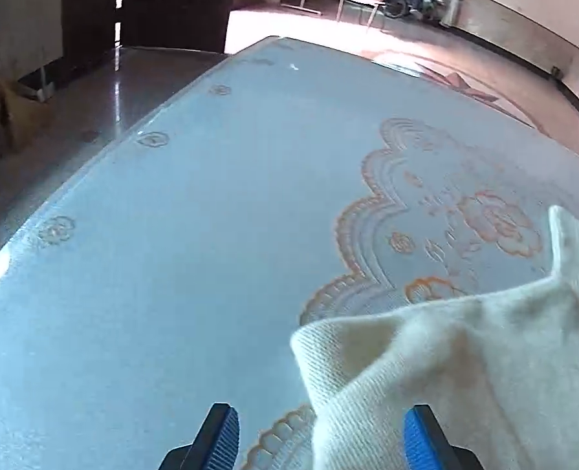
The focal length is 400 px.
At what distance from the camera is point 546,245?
326mm

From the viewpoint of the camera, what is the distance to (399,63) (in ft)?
11.713

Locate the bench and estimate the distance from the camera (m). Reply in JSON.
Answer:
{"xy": [125, 291], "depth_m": 0.214}

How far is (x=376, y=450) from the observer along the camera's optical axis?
0.140 metres

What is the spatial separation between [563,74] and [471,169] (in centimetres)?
671.3

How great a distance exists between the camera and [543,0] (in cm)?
433.8

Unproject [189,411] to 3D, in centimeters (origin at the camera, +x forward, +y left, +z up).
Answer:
(17.0, 4.8, -7.9)

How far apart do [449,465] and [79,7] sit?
11.151ft

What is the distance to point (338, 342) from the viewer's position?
195 mm

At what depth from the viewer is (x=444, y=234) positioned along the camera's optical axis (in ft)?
0.987

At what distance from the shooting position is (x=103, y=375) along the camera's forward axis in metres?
0.175

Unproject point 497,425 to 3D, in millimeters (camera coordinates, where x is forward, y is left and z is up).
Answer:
(176, -110, -97)

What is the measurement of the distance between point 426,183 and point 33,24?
2.862 metres

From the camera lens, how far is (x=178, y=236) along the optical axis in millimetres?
251

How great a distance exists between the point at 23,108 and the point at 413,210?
242.8 cm

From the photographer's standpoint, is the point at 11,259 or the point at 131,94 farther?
the point at 131,94

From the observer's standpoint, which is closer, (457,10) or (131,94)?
(131,94)

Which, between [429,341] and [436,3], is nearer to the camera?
[429,341]
